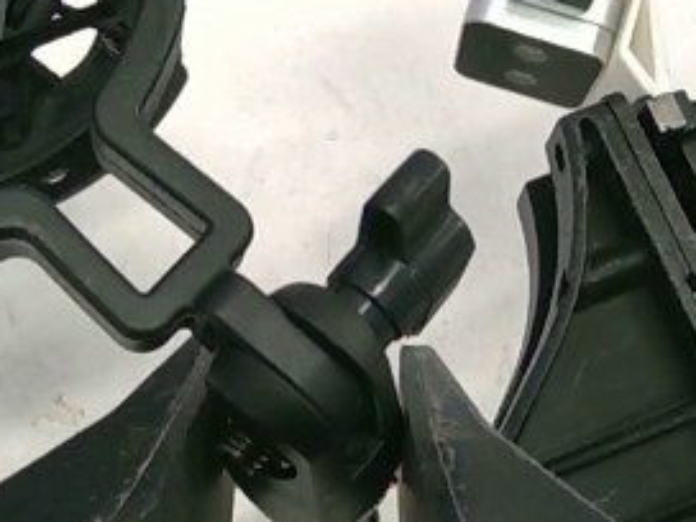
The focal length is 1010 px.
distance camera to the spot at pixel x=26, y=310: 41.3 cm.
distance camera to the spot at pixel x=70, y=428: 40.2 cm.
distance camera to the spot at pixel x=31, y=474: 9.3 cm.
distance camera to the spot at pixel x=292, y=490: 13.2 cm.
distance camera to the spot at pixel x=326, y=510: 13.4 cm.
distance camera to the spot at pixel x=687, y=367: 23.8 cm.
